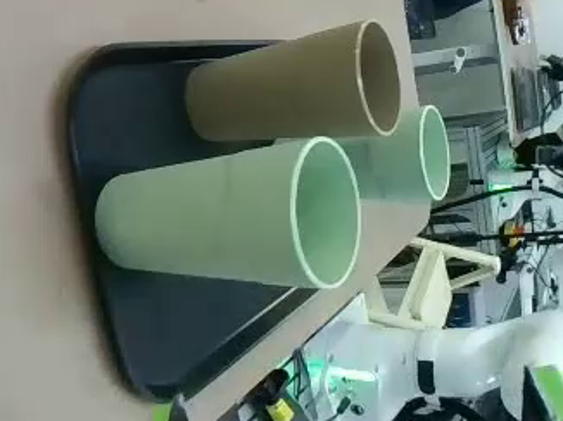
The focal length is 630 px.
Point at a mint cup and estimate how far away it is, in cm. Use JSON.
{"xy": [266, 214], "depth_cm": 30.9}
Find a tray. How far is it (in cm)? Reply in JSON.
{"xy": [175, 326], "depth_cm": 44.6}
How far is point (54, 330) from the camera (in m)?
0.34
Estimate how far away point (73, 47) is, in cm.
36.8
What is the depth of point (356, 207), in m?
0.38
